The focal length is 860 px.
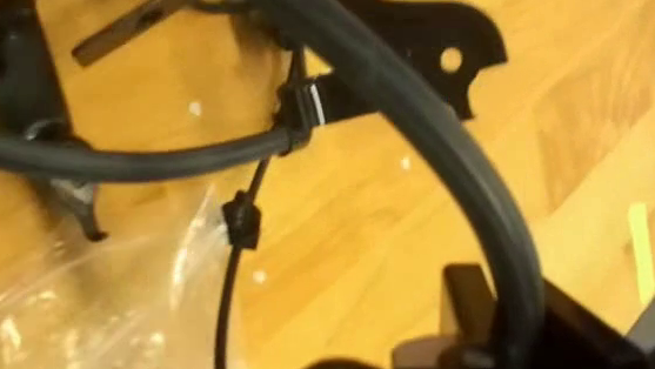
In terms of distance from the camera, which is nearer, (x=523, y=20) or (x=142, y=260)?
(x=142, y=260)

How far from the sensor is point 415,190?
436mm

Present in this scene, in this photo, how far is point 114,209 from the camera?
11.95 inches

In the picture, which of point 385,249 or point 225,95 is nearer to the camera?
point 225,95

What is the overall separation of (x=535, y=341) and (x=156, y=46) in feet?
0.706

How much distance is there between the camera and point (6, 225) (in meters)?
0.277

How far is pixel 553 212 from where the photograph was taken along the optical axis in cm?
53.9

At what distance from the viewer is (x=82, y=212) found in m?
0.293

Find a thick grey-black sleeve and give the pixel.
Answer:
[413, 107]

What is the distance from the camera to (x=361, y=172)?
1.333 feet

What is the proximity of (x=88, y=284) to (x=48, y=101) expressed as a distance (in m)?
0.063

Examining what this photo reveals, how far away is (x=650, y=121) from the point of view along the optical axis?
630mm

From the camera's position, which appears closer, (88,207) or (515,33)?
(88,207)

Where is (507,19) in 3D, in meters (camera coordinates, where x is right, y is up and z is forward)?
(0.100, 0.092, 0.484)

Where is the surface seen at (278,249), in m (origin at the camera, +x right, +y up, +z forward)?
(-0.021, -0.028, 0.371)

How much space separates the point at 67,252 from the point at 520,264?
0.650 feet

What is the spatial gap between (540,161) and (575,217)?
0.062m

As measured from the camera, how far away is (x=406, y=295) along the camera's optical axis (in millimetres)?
436
